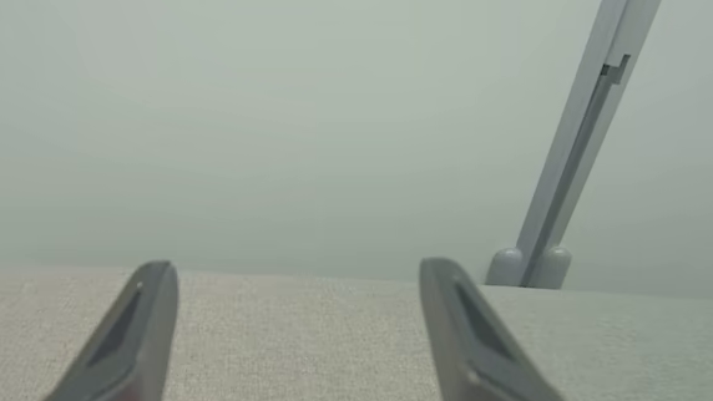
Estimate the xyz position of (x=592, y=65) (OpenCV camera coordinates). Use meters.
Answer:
(0.258, -0.148, 0.694)

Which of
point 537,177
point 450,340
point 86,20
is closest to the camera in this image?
point 450,340

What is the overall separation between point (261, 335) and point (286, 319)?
1.11 inches

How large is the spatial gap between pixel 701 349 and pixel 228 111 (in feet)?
1.573

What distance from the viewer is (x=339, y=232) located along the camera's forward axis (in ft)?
2.416

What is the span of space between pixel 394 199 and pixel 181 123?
0.845ft

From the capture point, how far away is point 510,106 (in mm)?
695

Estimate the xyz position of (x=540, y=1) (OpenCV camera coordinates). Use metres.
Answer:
(0.187, -0.203, 0.648)

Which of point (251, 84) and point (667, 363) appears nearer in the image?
point (667, 363)

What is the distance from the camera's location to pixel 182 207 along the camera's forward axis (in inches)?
27.26

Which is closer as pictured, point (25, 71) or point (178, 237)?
point (25, 71)

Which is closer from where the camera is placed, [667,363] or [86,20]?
[667,363]

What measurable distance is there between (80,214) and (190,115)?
0.587 ft

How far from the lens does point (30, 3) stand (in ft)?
1.856

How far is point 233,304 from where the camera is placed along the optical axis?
0.431 metres

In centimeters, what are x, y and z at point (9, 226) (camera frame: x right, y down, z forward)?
(-39.9, 2.9, 67.4)

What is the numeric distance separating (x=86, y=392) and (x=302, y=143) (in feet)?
2.008

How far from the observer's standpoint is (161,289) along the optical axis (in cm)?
9.1

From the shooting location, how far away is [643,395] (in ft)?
1.295

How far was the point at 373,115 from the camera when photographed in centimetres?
67.4

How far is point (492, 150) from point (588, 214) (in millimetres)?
173

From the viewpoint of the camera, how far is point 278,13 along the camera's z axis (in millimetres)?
609

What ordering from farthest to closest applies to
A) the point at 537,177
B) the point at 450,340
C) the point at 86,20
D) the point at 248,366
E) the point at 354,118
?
the point at 537,177 → the point at 354,118 → the point at 86,20 → the point at 248,366 → the point at 450,340
